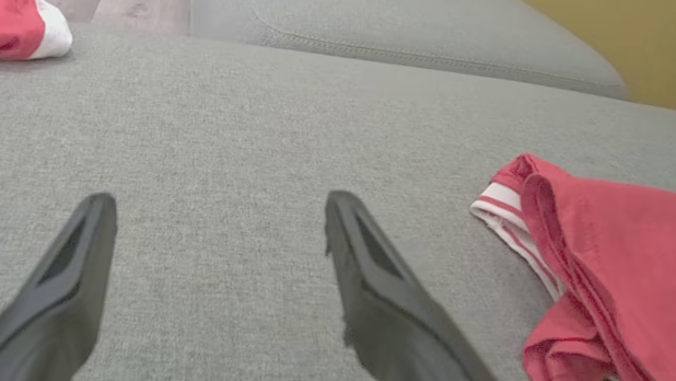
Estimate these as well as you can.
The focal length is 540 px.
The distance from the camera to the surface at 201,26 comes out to 87.2 centimeters.
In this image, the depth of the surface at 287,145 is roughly 30.3 centimeters.
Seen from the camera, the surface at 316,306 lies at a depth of 21.8 centimeters.
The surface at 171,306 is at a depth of 19.5 centimeters.
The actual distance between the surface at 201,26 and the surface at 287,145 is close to 65.4 centimeters.
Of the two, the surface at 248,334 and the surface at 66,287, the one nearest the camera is the surface at 66,287.
